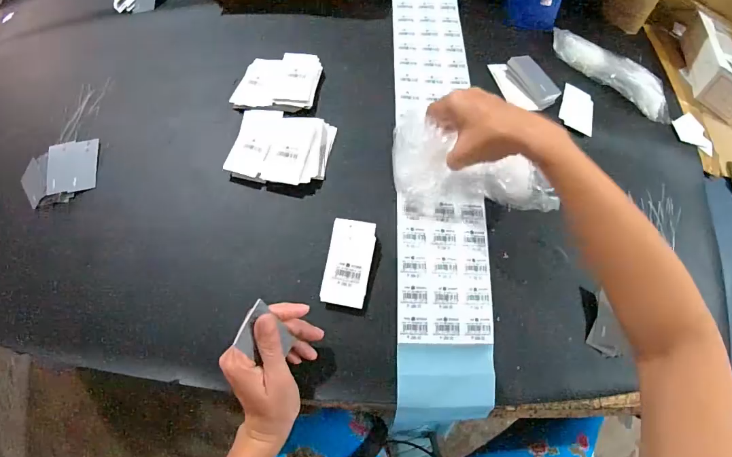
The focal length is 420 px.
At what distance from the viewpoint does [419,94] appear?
0.500 m

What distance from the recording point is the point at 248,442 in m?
0.319

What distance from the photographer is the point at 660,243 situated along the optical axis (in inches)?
9.70

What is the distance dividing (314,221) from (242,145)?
4.71 inches

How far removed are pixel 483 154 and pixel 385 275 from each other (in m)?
0.153

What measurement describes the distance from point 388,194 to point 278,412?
24.6 centimetres

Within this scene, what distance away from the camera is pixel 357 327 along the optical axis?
1.274 feet

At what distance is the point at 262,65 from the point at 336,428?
17.57 inches

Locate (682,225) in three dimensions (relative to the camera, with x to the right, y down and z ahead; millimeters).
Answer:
(421, -22, 441)

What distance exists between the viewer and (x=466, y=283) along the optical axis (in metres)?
0.409

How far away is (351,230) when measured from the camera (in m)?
0.408

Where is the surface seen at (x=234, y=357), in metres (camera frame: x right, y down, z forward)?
(-0.102, 0.098, 0.300)

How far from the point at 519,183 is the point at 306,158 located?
0.227 m

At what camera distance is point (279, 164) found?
1.422ft

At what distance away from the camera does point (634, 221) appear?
25.4cm

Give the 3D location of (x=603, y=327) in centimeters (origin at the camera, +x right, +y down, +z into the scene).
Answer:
(26.0, 9.9, 39.3)

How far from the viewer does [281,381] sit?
12.03 inches
